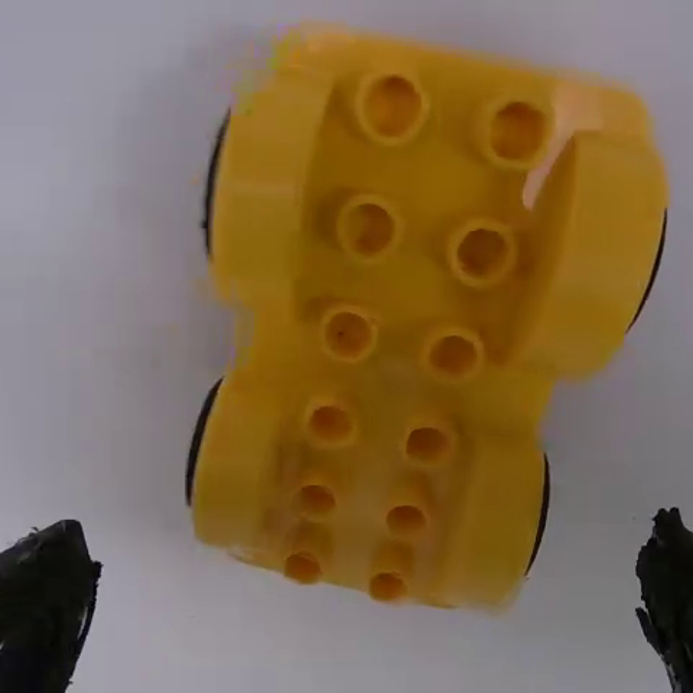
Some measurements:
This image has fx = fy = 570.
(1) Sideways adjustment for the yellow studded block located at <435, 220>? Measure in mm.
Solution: 10 millimetres to the right.
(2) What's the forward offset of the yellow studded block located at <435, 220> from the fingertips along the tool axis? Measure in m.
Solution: 0.008 metres.
